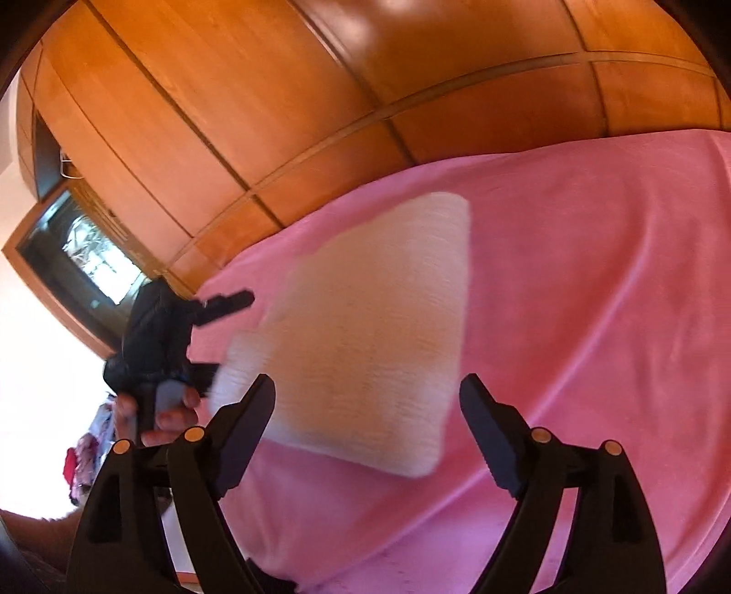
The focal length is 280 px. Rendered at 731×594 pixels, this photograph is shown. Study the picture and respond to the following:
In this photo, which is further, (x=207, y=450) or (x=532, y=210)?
(x=532, y=210)

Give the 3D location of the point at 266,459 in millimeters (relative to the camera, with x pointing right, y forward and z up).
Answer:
(-100, 249, -157)

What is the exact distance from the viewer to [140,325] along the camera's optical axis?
0.189 meters

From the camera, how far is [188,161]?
55.0cm

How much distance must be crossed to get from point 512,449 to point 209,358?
0.517 m

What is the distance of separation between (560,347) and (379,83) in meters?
0.514

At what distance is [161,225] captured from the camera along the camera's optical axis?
28.38 inches

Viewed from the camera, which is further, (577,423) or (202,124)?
(202,124)

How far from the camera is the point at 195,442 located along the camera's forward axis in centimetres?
6.5

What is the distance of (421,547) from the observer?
0.143m

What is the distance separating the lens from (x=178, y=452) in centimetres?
6.0

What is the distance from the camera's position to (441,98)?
1.292ft

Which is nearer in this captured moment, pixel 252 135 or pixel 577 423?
pixel 577 423

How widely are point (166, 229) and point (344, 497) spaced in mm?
921

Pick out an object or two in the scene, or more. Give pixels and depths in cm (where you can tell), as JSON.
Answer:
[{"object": "wardrobe", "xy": [274, 92], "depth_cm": 44.3}, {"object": "pink bedspread", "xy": [594, 274], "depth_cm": 18.1}, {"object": "cream knitted garment", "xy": [366, 338]}]

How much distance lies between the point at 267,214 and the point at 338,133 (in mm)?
292

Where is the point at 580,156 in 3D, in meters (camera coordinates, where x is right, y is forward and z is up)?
(0.302, 0.264, 0.212)

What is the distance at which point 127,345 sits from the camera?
0.180 meters
